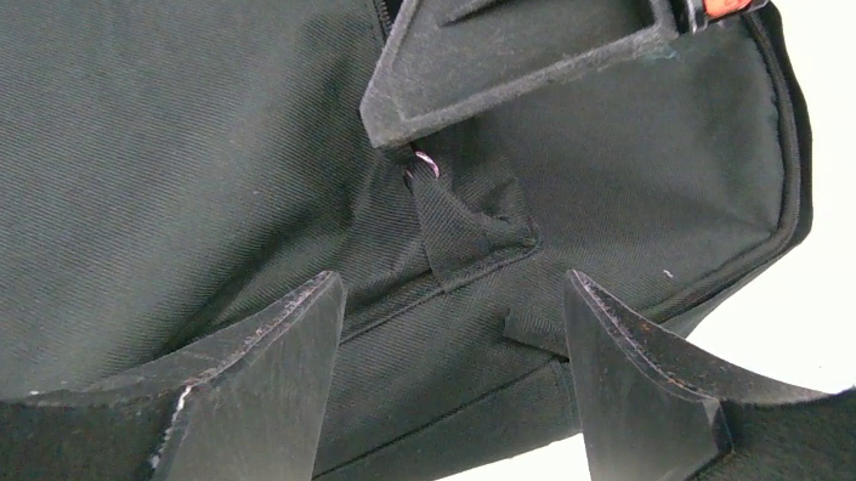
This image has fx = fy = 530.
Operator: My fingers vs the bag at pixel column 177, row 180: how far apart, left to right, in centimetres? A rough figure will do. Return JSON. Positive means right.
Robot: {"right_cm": -10}
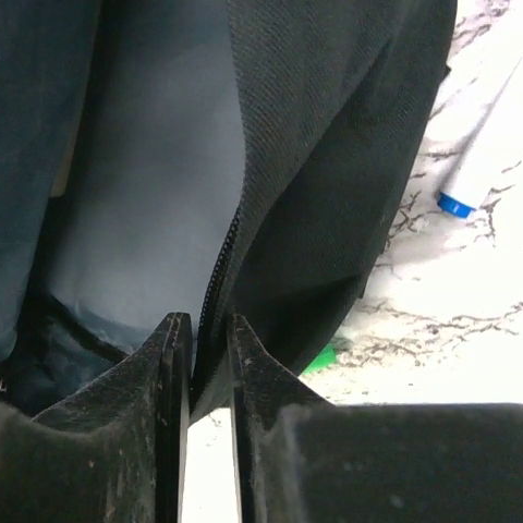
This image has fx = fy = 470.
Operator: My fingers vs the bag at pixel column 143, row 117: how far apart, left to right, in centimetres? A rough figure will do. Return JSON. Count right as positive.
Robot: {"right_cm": -4}
